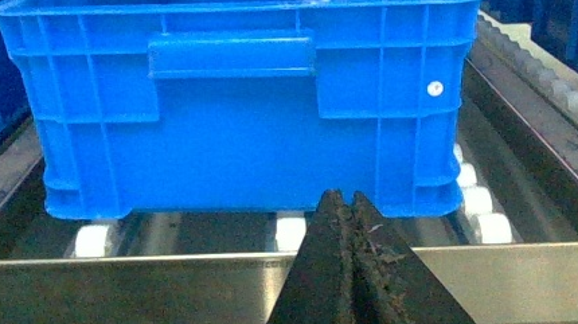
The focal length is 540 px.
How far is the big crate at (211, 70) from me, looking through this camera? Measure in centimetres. 33.5 cm
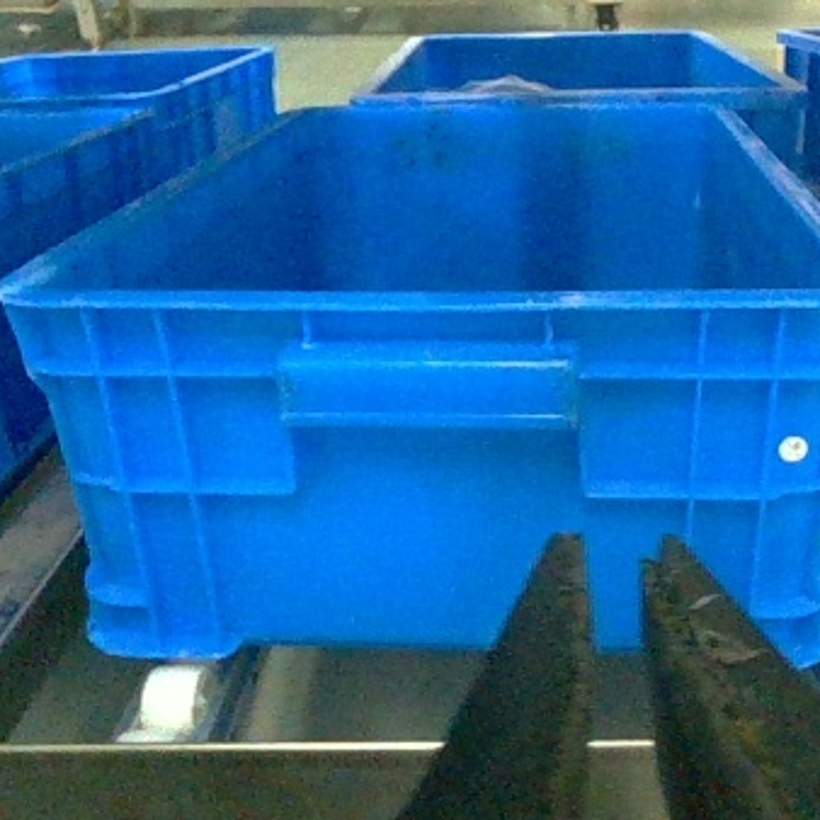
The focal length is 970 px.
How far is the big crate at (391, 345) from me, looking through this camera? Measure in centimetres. 33.6 cm
